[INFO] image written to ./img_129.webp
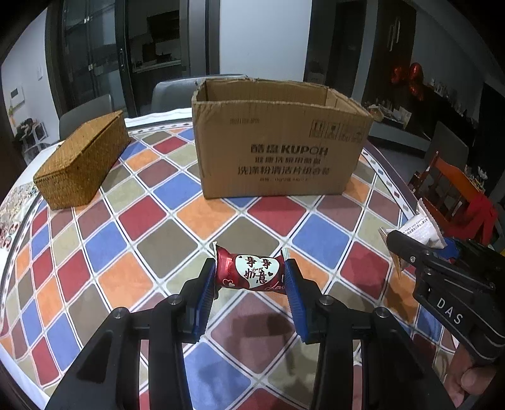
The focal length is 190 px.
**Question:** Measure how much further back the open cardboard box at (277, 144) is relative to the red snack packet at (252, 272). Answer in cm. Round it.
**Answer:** 12 cm

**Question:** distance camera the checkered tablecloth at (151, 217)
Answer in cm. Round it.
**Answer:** 26 cm

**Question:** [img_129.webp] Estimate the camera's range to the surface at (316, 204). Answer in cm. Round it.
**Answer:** 29 cm

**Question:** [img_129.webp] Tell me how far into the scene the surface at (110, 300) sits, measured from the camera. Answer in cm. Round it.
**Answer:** 18 cm

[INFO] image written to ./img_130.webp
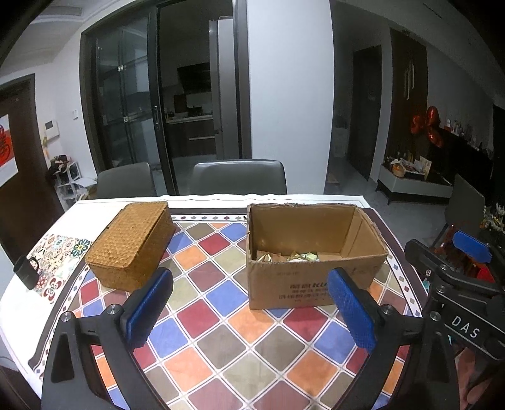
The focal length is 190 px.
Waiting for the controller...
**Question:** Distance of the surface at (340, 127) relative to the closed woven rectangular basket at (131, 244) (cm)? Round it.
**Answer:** 359 cm

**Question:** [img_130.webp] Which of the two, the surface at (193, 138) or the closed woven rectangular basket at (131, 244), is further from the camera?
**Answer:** the surface at (193, 138)

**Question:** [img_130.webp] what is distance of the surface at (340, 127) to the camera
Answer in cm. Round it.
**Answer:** 296 cm

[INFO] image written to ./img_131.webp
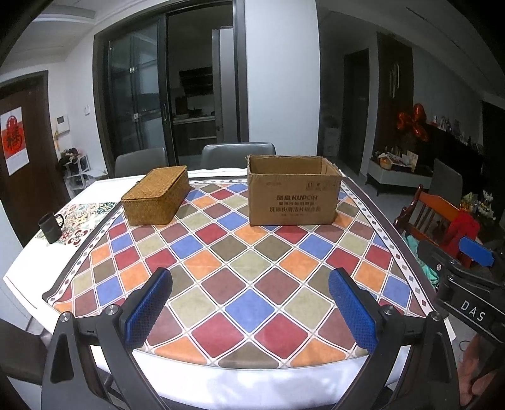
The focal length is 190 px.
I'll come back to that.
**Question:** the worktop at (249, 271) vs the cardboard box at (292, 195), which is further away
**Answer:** the cardboard box

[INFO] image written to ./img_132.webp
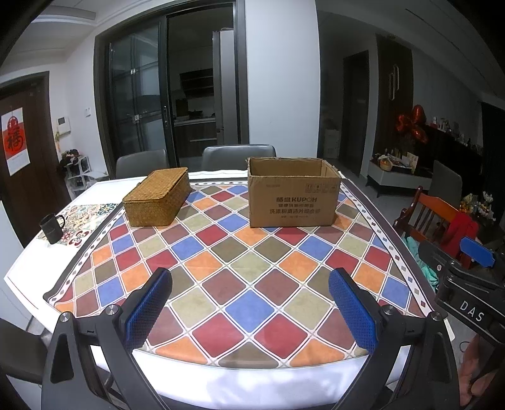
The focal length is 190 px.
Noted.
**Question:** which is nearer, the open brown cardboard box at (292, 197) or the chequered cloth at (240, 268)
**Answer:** the chequered cloth

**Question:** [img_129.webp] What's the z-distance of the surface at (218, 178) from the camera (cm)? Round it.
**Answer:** 25 cm

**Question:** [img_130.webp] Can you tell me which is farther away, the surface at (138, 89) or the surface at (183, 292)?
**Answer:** the surface at (138, 89)

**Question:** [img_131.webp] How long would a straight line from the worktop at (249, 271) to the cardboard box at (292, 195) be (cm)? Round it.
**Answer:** 20 cm

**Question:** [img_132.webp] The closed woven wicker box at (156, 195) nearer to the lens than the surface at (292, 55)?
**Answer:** yes

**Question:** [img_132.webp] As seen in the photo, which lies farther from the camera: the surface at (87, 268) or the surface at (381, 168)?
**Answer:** the surface at (381, 168)

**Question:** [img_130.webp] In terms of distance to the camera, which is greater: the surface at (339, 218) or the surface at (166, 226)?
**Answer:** the surface at (166, 226)

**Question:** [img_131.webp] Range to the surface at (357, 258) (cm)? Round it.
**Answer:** 39 cm

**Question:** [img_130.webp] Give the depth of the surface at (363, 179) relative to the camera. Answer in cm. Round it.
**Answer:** 252 cm

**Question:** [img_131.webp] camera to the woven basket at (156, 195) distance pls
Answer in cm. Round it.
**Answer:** 48 cm

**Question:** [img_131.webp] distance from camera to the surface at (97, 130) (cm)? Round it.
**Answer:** 141 cm

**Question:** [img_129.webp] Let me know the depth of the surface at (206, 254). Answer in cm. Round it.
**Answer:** 23 cm

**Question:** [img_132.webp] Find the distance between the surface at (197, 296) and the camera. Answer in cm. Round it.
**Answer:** 34 cm

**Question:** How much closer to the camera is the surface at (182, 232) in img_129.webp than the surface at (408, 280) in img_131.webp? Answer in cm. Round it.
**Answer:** 7 cm

